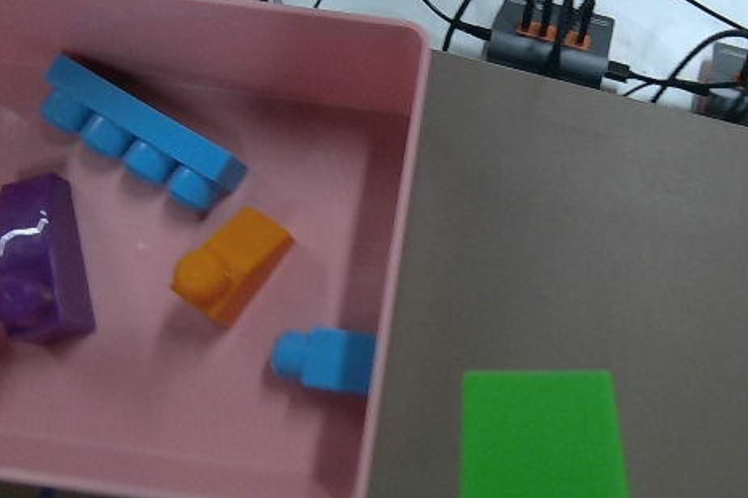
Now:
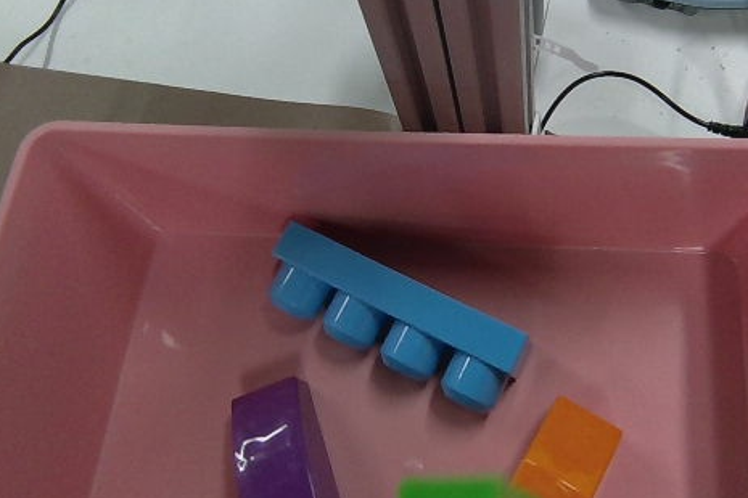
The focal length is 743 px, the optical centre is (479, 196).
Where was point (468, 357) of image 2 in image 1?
[187, 169]
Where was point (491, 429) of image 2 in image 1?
[206, 227]
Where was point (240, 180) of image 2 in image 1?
[13, 15]
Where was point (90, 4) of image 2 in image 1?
out of view
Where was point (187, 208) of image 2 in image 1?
out of view
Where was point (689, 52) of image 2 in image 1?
out of view
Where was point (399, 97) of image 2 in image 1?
out of view
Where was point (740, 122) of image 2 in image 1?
[488, 24]
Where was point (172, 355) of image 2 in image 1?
out of view
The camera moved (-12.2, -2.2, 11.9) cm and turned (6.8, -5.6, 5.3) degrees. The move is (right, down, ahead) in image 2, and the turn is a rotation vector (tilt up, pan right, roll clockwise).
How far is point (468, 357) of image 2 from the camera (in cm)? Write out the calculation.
Same point in image 1: (187, 169)
Lens distortion: small
With the camera's turn undone = (187, 169) rotated by (-6.8, 5.6, -5.3) degrees = (270, 280)
Disparity in x = 270 − 468 = -198 px
Pixels from centre = 270 − 479 = -209 px
Depth = (focal length × move right − pixels from centre × move ahead) ÷ disparity = (743 × (-12.2) − (-209) × 11.9) ÷ (-198) = (-9064.6 − (-2487.1)) ÷ (-198) = -6577.5 ÷ (-198) = 33.2 cm
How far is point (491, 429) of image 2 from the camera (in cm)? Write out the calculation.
Same point in image 1: (206, 227)
Lens distortion: small
With the camera's turn undone = (206, 227) rotated by (-6.8, 5.6, -5.3) degrees = (291, 335)
Disparity in x = 291 − 491 = -200 px
Pixels from centre = 291 − 479 = -188 px
Depth = (focal length × move right − pixels from centre × move ahead) ÷ disparity = (743 × (-12.2) − (-188) × 11.9) ÷ (-200) = (-9064.6 − (-2237.2)) ÷ (-200) = -6827.4 ÷ (-200) = 34.1 cm
